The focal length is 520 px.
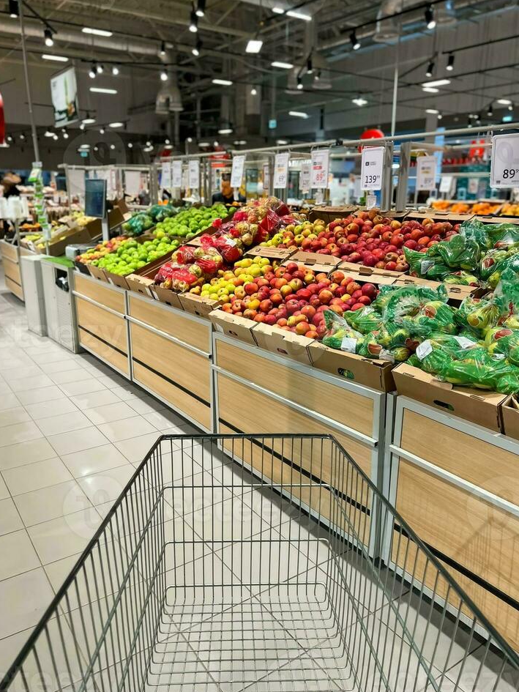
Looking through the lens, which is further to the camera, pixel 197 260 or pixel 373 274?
pixel 197 260

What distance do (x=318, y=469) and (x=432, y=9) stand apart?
9.37m

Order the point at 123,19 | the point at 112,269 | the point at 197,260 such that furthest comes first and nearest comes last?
1. the point at 123,19
2. the point at 112,269
3. the point at 197,260

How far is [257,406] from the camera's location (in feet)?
10.0

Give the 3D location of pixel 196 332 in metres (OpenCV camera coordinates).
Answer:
(-0.44, -0.10, 3.62)

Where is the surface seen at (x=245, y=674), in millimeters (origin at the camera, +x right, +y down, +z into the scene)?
(-50, 1188, 1884)

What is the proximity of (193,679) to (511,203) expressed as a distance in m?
8.15

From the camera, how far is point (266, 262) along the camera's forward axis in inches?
150

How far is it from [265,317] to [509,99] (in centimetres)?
1621

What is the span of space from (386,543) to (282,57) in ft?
57.7

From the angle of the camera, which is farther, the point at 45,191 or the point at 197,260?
the point at 45,191

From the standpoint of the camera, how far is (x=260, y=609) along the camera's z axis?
2.01 m

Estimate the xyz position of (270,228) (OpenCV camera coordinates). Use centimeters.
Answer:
(9, -98, 437)

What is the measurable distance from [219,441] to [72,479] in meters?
0.95

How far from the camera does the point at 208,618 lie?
198cm

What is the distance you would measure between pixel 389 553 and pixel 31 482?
2191 millimetres

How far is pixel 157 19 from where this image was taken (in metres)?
12.9

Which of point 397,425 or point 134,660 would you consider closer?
point 134,660

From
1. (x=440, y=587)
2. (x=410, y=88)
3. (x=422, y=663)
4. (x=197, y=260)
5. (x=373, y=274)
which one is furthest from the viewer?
(x=410, y=88)

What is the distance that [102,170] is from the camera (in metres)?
7.88

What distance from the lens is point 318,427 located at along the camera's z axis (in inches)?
104

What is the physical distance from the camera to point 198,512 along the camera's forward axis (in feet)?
9.48

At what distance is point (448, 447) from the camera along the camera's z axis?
6.61 ft
